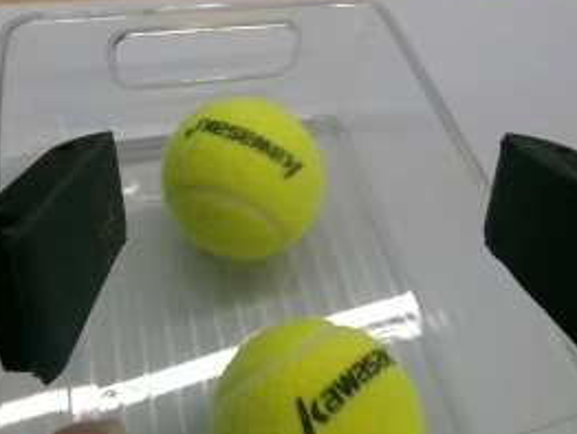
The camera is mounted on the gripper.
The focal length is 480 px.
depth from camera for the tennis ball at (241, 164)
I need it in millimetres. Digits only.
167
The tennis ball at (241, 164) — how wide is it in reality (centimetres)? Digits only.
6.0
